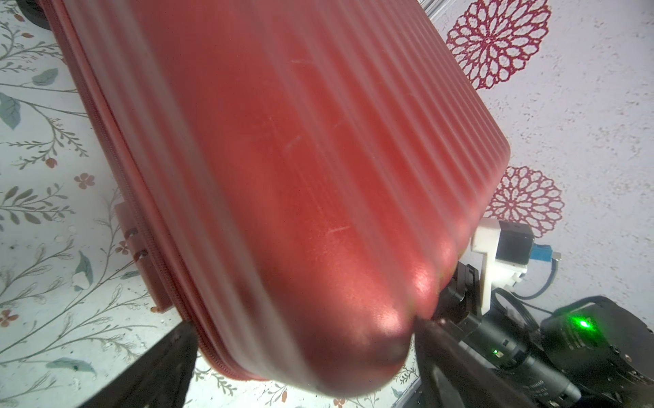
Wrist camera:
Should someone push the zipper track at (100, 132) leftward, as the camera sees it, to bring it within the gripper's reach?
No.
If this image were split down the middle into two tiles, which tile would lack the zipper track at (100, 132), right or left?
Right.
